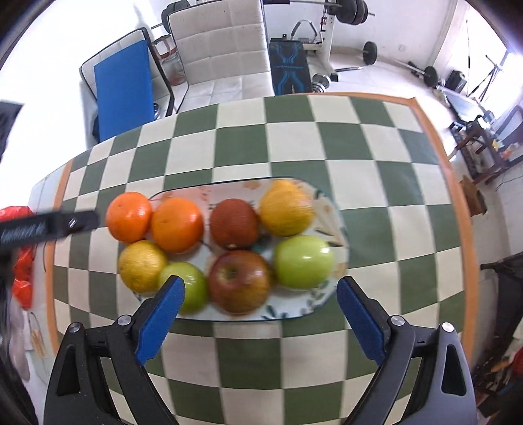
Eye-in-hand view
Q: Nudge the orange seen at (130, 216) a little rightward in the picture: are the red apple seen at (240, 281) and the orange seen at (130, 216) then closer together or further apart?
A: closer together
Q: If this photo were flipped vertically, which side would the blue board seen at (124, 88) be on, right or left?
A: left
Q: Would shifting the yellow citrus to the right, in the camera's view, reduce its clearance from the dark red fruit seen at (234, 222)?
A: yes
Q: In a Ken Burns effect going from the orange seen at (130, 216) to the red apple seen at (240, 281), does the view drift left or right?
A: right
